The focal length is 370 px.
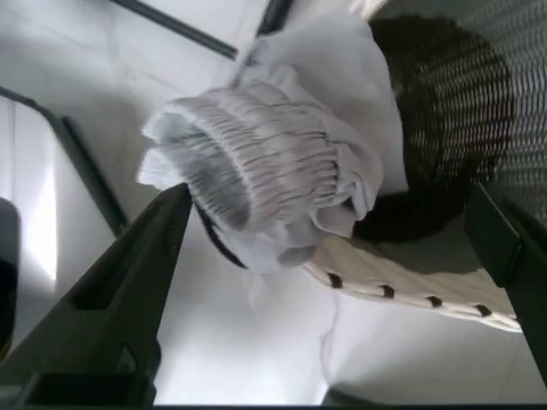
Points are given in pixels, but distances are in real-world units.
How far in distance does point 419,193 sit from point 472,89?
0.630 ft

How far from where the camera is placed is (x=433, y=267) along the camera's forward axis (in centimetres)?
39.1

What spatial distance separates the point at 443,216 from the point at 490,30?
0.28 metres

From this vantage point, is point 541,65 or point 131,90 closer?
point 541,65

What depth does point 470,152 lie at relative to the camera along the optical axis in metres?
0.60

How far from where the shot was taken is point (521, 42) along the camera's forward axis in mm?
484

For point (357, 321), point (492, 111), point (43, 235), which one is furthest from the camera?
point (357, 321)

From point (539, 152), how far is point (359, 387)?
535 mm

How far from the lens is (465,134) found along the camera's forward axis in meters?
0.61

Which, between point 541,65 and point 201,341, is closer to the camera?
point 541,65

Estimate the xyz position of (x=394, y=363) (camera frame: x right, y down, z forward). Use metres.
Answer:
(0.246, 0.322, 0.723)

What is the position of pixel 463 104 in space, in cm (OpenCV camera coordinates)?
(32.6, -17.4, 60.6)

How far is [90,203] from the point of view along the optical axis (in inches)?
15.52

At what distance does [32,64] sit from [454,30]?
0.62 meters

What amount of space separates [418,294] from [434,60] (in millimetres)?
487

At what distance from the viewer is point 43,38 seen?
0.57 meters

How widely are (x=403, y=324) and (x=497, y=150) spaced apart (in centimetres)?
37.4

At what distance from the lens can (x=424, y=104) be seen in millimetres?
646

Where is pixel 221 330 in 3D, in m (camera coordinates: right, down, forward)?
(-0.091, 0.222, 0.655)

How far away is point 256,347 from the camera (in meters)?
0.67

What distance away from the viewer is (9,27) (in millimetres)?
559

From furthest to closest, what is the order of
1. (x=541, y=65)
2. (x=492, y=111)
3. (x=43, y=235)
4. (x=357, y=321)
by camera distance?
(x=357, y=321)
(x=492, y=111)
(x=541, y=65)
(x=43, y=235)

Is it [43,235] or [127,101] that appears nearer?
[43,235]
